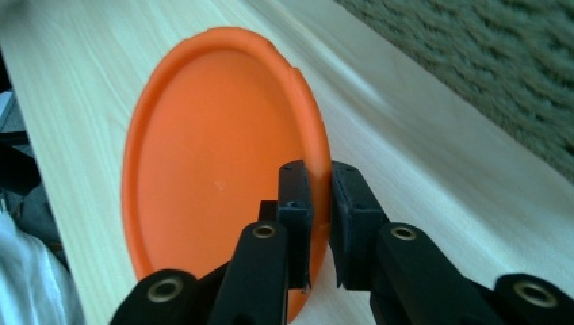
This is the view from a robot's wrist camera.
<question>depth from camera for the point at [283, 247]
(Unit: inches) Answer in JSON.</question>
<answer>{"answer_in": 2.5}</answer>
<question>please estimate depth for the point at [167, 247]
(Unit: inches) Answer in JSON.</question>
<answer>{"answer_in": 6.8}</answer>
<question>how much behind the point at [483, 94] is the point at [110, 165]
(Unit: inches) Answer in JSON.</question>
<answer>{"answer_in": 2.9}</answer>
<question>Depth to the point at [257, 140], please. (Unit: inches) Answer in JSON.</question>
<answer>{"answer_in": 5.9}</answer>
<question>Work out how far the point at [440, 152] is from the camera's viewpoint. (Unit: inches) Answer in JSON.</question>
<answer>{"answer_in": 5.9}</answer>
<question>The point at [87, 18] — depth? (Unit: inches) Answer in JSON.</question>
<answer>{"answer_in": 11.0}</answer>
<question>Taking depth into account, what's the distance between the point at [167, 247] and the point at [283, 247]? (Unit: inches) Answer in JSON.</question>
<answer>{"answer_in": 5.3}</answer>
